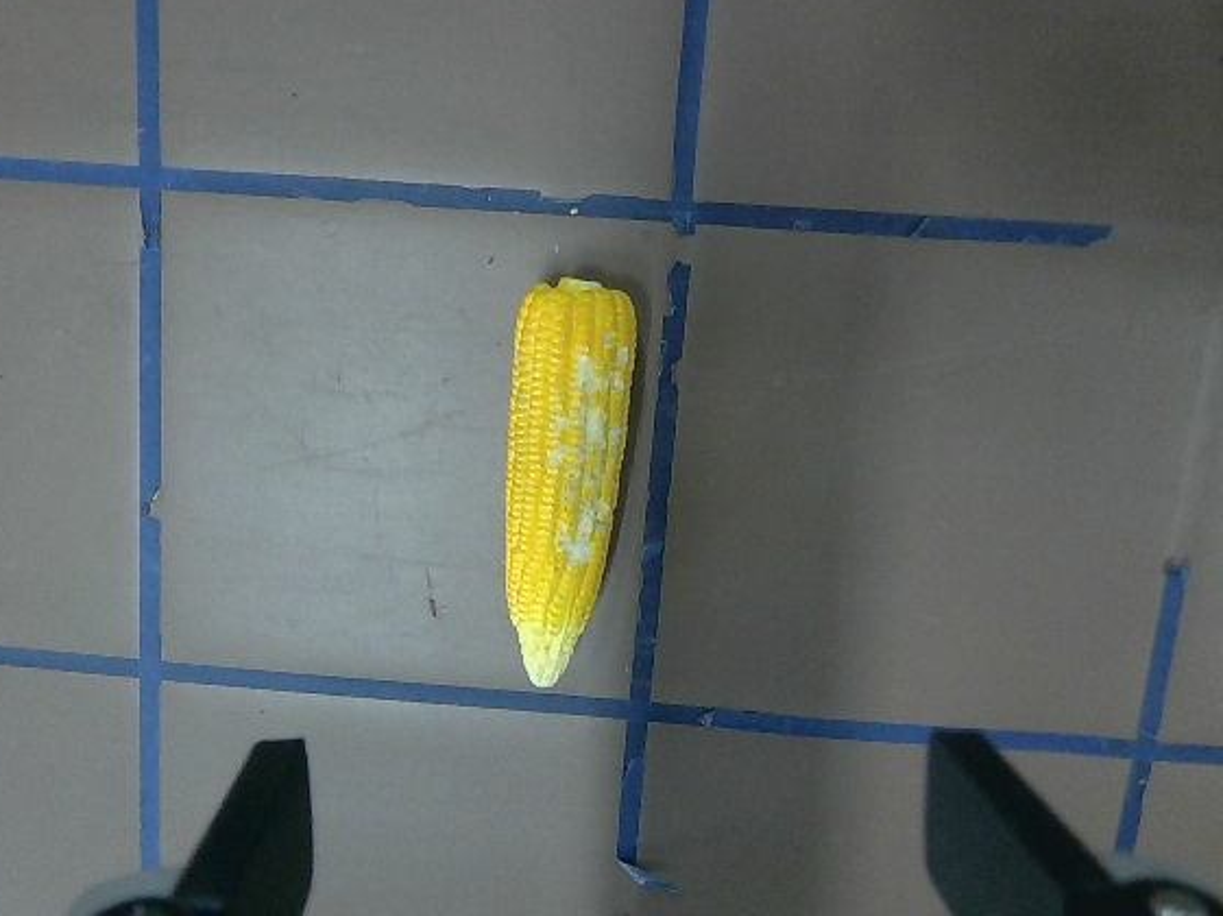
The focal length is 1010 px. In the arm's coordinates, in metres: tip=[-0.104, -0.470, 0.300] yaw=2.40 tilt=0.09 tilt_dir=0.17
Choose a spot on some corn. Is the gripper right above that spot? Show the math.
Corn: pixel (576, 328)
Where the gripper would land: (597, 419)
Offset right in the picture ≈ -0.009 m
Offset up in the picture ≈ 0.038 m
Picture right, in the arm's axes = (cos(yaw), sin(yaw)) = (cos(2.40), sin(2.40)) = (-0.737, 0.675)
Picture up, in the arm's axes = (-sin(yaw), cos(yaw)) = (-0.675, -0.737)
Move = offset right × picture right + offset up × picture up = -0.009 × (-0.737, 0.675) + 0.038 × (-0.675, -0.737) = (-0.019, -0.034) m
Goal = tip + move = (-0.104, -0.470) + (-0.019, -0.034) = (-0.123, -0.504) m
Distance to move = √((-0.019)² + (-0.034)²) = 0.039 m
Lined up (within 0.02 m)? 0.039 ≥ 0.02, so no
